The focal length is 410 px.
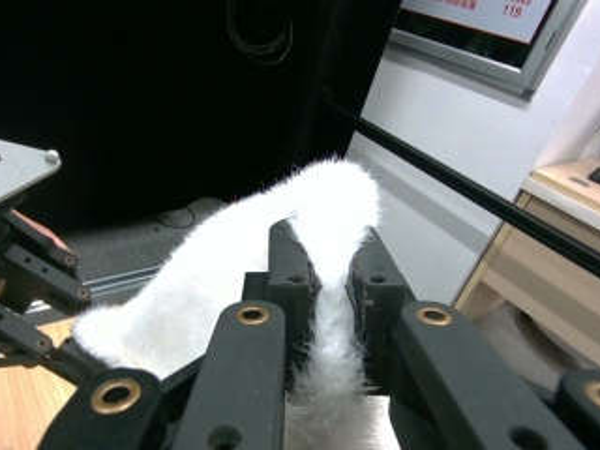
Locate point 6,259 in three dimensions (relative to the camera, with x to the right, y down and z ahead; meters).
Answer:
(-0.152, 0.018, 0.204)

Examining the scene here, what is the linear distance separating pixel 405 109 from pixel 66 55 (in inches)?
43.84

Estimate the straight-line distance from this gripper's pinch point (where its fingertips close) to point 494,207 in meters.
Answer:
1.027

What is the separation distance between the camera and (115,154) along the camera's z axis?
57.65 inches

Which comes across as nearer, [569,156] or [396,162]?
[569,156]

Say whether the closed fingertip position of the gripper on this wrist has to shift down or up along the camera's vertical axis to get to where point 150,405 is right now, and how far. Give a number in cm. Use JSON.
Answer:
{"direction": "down", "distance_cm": 1.7}

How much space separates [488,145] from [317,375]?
136.8 centimetres

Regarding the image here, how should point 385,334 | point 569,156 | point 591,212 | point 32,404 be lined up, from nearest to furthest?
point 385,334
point 32,404
point 591,212
point 569,156

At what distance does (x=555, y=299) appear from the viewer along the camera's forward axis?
126.1 cm

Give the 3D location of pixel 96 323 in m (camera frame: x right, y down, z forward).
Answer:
(-0.111, 0.054, 0.217)

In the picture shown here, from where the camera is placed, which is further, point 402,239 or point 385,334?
point 402,239

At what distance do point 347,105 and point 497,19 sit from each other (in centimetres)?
49.5

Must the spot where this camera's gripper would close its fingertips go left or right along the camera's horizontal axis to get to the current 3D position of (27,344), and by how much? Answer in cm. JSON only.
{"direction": "left", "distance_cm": 13.6}

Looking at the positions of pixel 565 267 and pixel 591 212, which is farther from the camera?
pixel 565 267

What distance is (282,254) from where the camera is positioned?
9.4 cm

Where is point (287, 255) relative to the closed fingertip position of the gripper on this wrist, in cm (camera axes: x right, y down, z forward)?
(-0.7, 0.1, -1.9)

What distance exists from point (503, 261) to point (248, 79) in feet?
3.637

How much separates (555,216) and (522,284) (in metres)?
0.253

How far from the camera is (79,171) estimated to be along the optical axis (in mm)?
1431

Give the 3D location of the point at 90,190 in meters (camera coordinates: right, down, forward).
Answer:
(-0.792, -0.131, 1.509)

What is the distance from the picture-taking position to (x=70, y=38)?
3.697ft

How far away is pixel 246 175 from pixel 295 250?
70.59 inches

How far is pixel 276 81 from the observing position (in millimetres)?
1598

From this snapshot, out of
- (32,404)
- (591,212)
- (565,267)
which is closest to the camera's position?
(32,404)

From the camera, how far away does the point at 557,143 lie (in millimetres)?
1224

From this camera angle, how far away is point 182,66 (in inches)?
54.02

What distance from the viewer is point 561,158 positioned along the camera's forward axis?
1321mm
